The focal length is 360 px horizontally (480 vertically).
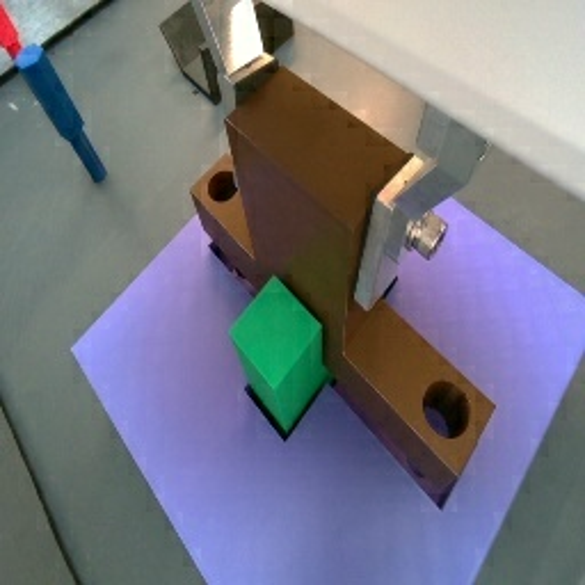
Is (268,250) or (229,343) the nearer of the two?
(268,250)

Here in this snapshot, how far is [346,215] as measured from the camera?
117 millimetres

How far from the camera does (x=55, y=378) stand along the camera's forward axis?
282 millimetres

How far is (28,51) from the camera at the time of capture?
0.902 ft

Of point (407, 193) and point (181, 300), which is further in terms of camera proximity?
point (181, 300)

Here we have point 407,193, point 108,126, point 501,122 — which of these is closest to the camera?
point 501,122

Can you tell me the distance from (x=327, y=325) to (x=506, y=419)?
0.350 feet

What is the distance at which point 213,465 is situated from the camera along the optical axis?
19.4 centimetres

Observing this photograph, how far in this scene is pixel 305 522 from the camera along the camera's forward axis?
7.07 inches

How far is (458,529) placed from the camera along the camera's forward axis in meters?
0.173

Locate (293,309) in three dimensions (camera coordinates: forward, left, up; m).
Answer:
(0.163, -0.004, -0.005)

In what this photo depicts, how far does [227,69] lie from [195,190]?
0.098 m

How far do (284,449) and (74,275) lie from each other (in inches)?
9.33

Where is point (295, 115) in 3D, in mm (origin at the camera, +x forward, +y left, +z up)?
(139, -4, 52)

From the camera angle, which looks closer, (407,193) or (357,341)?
(407,193)

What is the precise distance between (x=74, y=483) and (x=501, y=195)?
1.238 feet

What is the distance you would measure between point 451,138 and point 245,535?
0.163 m

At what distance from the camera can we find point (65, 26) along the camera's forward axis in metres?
0.449

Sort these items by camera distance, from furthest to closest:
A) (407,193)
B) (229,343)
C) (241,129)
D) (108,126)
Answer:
(108,126) > (229,343) > (241,129) > (407,193)

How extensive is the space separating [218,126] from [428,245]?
307mm

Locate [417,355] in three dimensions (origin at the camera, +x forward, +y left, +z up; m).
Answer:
(0.175, -0.064, -0.022)

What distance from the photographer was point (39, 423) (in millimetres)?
269

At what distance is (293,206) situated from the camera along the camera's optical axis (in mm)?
135
